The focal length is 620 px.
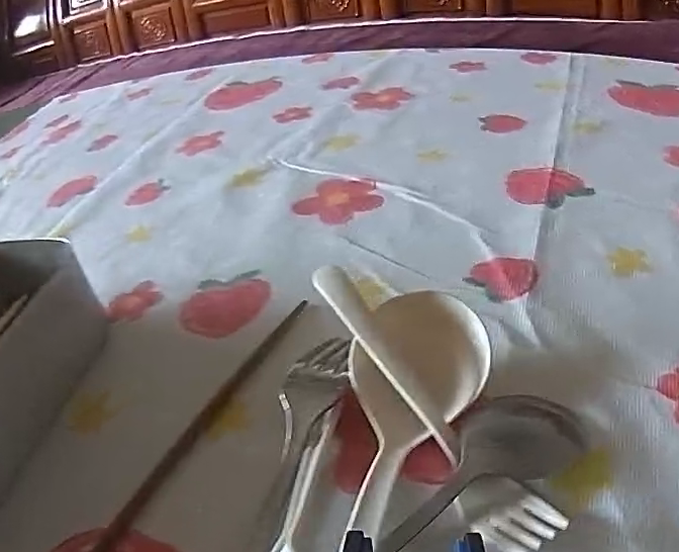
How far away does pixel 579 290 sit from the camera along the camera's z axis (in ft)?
0.921

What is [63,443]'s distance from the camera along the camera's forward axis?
0.872 feet

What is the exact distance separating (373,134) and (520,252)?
7.37 inches

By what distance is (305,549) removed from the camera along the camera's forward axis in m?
0.199

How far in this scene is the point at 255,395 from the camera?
26.5 centimetres

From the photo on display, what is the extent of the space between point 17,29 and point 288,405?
1873mm

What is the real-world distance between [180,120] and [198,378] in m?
0.369

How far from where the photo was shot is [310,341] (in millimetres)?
286

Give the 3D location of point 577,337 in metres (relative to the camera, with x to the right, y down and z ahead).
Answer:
(0.103, 0.024, 0.256)

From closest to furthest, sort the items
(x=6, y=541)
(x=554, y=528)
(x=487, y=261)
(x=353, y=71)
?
(x=554, y=528), (x=6, y=541), (x=487, y=261), (x=353, y=71)

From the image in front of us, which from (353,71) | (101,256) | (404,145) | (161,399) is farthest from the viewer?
(353,71)

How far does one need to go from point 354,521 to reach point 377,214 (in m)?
0.210

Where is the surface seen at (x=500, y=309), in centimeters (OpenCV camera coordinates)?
(7.3, 1.5, 27.8)

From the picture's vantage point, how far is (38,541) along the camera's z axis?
0.731 feet

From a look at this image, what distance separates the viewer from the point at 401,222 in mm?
353

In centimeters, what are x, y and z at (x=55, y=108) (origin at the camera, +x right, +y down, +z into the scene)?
(-38.7, -24.2, 77.0)

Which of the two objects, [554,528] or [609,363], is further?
[609,363]

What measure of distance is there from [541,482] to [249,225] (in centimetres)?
24.3

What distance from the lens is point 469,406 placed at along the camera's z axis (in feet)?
0.745

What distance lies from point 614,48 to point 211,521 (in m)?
0.945

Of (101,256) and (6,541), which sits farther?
(101,256)

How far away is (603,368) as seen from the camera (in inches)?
9.40

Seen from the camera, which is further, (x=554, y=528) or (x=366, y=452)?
(x=366, y=452)
